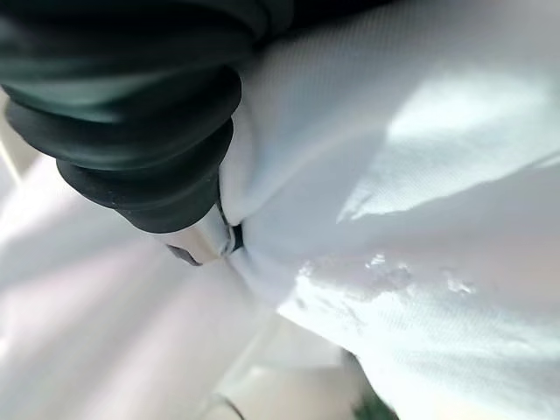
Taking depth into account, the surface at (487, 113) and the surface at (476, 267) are 4.0 centimetres apart.
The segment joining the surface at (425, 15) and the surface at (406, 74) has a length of 1.2 centimetres.
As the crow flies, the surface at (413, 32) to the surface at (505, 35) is 1.8 centimetres.
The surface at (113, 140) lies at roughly 6.0 centimetres from the camera.
